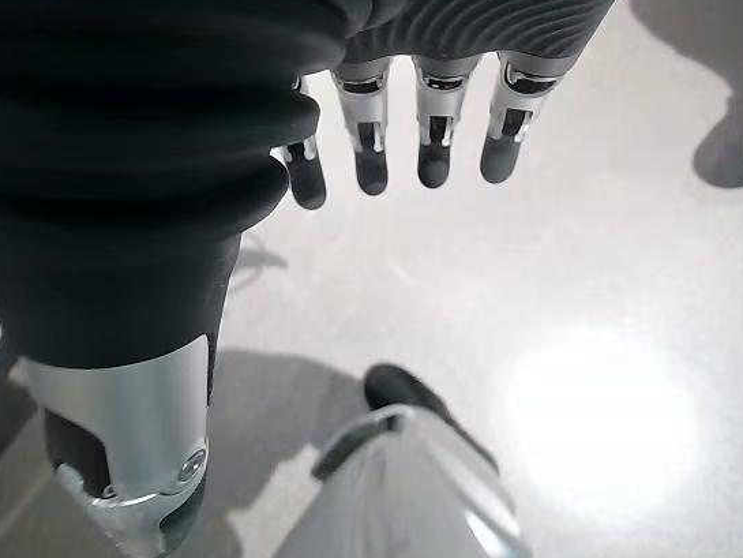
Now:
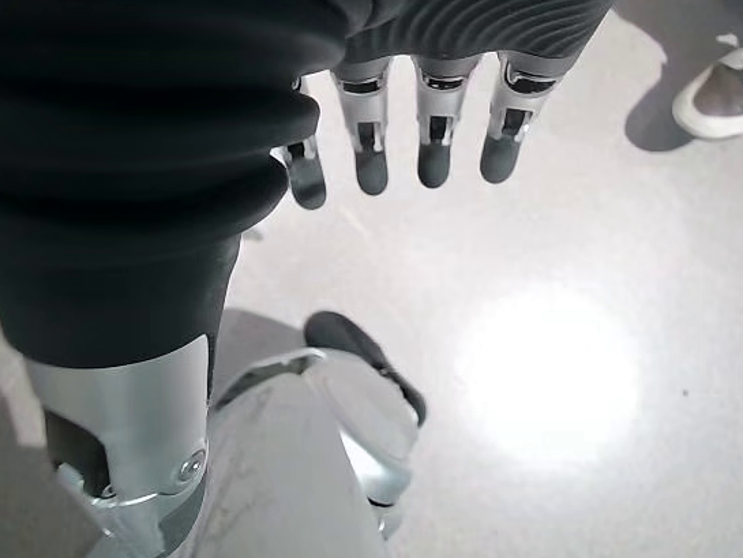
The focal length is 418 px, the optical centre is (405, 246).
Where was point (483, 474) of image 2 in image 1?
[562, 545]
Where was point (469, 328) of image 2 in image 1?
[538, 380]
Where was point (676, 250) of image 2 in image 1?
out of view
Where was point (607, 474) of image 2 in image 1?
[703, 546]
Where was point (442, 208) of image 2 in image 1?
[502, 252]
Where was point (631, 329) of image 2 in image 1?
[719, 381]
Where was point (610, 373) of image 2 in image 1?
[698, 430]
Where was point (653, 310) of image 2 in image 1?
[742, 359]
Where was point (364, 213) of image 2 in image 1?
[422, 259]
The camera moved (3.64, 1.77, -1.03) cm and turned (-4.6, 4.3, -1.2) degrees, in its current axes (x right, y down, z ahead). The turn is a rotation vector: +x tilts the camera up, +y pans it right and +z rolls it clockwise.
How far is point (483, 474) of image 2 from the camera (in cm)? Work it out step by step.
In image 1: (562, 545)
Lens distortion: small
Without the rotation = (562, 545) rotated by (4.6, -4.3, 1.2) degrees = (515, 493)
Disparity in x = 515 - 483 = 32 px
Pixels from centre = 515 - 405 = 110 px
Depth = (focal length × move right - pixels from centre × move ahead) / disparity = (418 × 3.64 - 110 × (-1.03)) / 32 = (1521.52 - (-113.3)) / 32 = 1634.82 / 32 = 51.1 cm
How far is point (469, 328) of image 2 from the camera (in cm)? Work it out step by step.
In image 1: (538, 380)
Lens distortion: small
Without the rotation = (538, 380) rotated by (4.6, -4.3, 1.2) degrees = (499, 344)
Disparity in x = 499 - 469 = 30 px
Pixels from centre = 499 - 405 = 94 px
Depth = (focal length × move right - pixels from centre × move ahead) / disparity = (418 × 3.64 - 94 × (-1.03)) / 30 = (1521.52 - (-96.82)) / 30 = 1618.34 / 30 = 53.9 cm
